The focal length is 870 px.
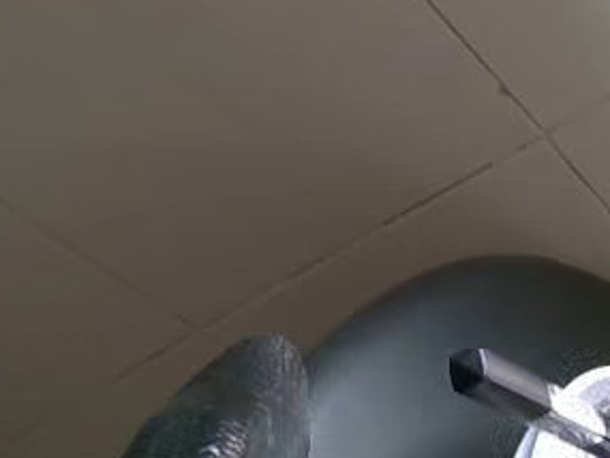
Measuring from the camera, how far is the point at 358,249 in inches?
18.31

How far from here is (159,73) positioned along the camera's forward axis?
0.400 metres

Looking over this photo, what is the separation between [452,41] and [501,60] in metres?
0.023

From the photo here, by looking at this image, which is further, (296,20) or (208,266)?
(208,266)

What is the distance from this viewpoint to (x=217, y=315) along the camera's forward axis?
1.713 ft

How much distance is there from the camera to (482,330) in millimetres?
306

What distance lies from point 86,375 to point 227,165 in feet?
0.737

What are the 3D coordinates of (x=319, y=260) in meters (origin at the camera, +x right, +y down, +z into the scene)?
(0.009, 0.017, 0.475)

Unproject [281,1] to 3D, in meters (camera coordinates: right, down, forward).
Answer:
(-0.009, -0.092, 0.366)

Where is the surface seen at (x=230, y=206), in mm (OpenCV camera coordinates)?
(-38, -11, 456)

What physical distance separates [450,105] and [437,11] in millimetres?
47

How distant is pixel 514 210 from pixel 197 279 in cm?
18.4

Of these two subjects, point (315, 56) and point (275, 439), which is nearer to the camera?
point (275, 439)

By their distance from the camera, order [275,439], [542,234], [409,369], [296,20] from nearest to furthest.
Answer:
[275,439] → [409,369] → [296,20] → [542,234]

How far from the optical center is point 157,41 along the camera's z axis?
1.274 feet

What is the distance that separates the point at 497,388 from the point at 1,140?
1.173ft

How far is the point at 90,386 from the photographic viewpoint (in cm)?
59.5

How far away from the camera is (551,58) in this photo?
1.207 feet

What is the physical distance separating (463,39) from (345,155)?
84 mm

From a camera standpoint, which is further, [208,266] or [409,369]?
[208,266]

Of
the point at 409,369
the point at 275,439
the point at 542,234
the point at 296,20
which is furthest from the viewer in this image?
the point at 542,234

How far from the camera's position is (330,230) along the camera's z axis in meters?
0.458

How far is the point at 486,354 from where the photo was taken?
5.47 inches
